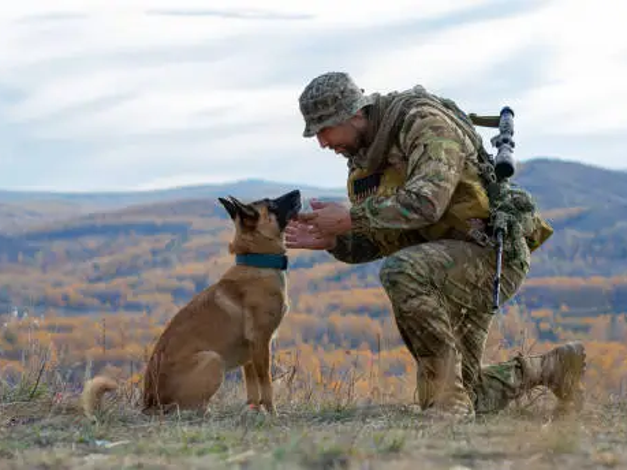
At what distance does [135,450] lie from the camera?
4.30 metres

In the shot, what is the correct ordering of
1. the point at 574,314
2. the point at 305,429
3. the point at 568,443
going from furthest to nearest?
the point at 574,314, the point at 305,429, the point at 568,443

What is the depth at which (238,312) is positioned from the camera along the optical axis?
20.3ft

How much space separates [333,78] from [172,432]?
2.16 meters

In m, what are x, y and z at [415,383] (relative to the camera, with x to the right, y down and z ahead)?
(0.65, 0.94, 6.50)

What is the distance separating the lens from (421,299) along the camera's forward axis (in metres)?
5.54

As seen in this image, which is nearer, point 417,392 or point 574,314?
point 417,392

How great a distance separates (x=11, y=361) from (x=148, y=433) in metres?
2.37

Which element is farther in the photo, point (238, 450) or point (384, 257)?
point (384, 257)

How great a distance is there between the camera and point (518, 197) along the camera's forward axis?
5.85 m

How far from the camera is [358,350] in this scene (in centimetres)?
764

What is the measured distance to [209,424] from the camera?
534 cm

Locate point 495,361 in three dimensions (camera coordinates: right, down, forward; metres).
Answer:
(1.21, 0.84, 6.84)

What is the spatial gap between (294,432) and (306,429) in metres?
0.50

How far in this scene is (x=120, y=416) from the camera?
565 cm

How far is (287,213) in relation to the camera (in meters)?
6.64

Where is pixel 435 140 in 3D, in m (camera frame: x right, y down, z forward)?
(0.66, -0.52, 5.56)

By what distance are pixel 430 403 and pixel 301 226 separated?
1.22m

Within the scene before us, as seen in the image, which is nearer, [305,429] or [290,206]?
[305,429]

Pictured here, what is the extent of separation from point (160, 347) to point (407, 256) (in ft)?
5.21

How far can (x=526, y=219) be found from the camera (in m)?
5.86

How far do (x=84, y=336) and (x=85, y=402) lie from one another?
456cm

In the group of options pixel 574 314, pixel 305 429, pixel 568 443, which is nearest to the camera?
pixel 568 443
